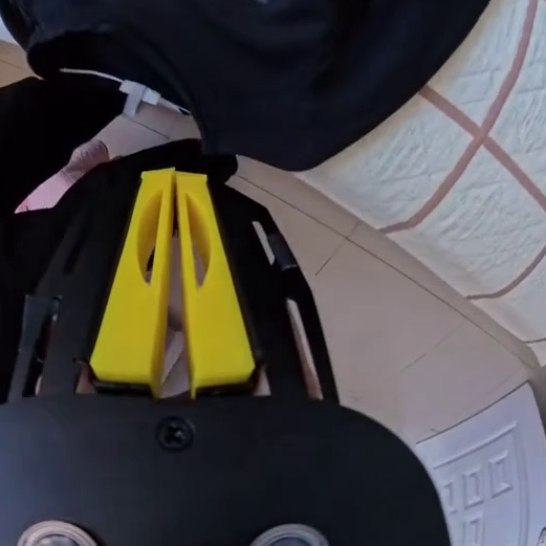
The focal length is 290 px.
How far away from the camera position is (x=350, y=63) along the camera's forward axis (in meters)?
0.15

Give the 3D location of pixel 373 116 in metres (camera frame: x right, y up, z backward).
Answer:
(0.070, 0.094, -0.170)

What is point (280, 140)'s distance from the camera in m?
0.20

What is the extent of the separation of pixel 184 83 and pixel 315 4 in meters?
0.10

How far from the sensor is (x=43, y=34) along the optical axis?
0.439 feet

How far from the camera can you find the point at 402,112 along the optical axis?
17.1 cm

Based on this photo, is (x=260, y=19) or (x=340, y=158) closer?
(x=260, y=19)

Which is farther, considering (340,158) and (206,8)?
(340,158)

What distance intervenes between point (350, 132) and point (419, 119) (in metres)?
0.05

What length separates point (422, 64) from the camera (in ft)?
0.47

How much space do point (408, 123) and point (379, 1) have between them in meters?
0.08

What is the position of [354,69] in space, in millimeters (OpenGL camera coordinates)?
(58, 118, -152)

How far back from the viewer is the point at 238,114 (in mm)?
186

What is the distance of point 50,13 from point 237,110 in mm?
185

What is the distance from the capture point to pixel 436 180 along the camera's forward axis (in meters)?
0.20

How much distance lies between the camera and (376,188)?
0.21 m

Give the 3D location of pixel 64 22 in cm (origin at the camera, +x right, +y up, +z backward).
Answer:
(-15.2, 19.5, -13.0)

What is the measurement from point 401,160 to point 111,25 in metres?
0.23

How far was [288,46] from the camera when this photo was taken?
0.479 ft

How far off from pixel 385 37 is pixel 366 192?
0.11 metres

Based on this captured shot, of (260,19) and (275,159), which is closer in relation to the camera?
(260,19)
